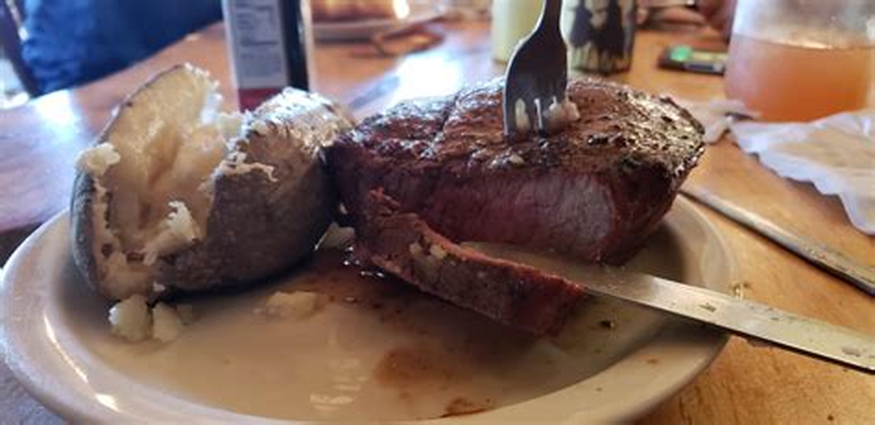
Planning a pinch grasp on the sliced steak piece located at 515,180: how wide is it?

About 8.2 centimetres, judging by the image.

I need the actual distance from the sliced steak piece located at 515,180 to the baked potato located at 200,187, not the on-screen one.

Estimated: 10.2 centimetres.

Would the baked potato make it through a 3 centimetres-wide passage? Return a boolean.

False

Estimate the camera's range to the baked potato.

Its depth is about 38.3 centimetres.

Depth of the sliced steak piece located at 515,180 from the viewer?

The sliced steak piece located at 515,180 sits about 37.4 centimetres away.

